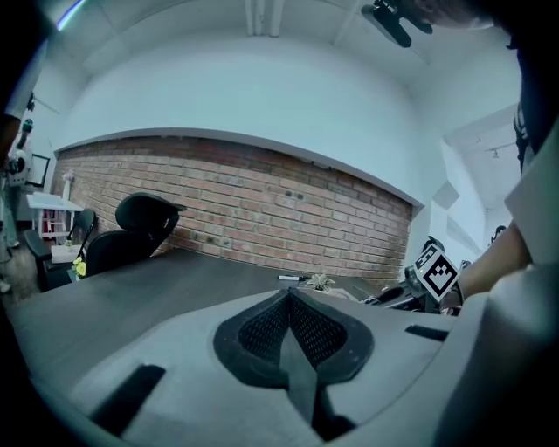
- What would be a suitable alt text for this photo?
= A fisheye view from a gripper looking across a dark tabletop toward a wall and an office chair.
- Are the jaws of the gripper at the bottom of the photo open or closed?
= The gripper's jaws look closed, with their tips meeting.
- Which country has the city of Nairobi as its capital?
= Nairobi is the capital of Kenya.
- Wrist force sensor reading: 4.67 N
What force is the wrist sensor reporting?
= The wrist sensor is reporting a force of 4.67 N.
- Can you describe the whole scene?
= A wide-angle camera looks over a black-padded gripper toward a dark tabletop in a bright room. Behind the table is a wall that is brick below and plain and pale above, with a black office chair to the left. On the right, a person's arm is visible near a device carrying a black-and-white square marker.
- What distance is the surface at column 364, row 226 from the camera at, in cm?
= 81.7
